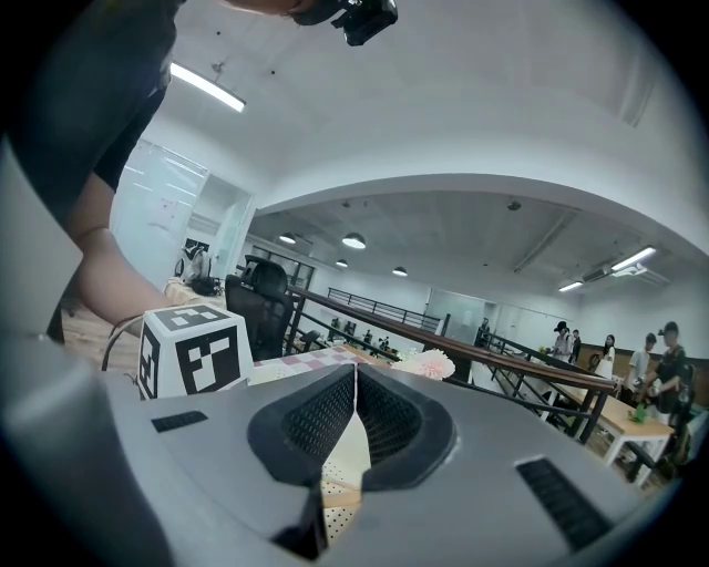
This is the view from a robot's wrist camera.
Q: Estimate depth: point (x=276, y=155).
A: About 275 centimeters
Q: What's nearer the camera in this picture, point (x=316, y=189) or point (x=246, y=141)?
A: Point (x=316, y=189)
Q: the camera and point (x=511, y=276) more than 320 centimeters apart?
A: Yes
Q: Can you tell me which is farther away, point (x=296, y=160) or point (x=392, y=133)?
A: Point (x=296, y=160)
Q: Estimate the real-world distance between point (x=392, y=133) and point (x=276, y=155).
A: About 260 centimeters
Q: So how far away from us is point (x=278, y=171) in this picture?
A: About 283 centimeters
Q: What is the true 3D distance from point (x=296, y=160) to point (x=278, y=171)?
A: About 60 centimeters
